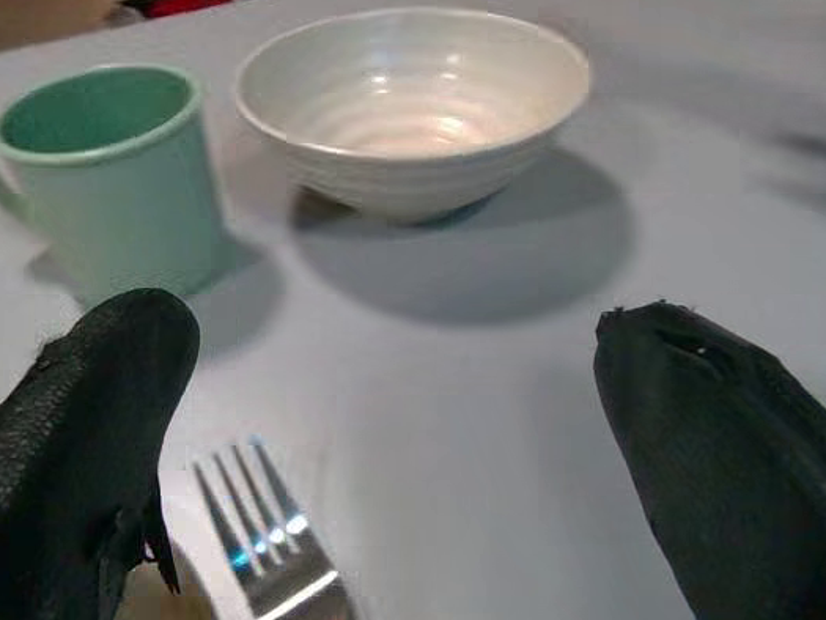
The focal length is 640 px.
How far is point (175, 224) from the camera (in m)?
0.258
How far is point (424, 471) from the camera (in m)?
0.207
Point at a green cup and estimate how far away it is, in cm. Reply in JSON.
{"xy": [145, 222], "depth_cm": 24.9}
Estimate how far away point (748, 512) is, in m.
0.069
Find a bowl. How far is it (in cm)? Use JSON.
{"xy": [405, 112], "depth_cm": 36.0}
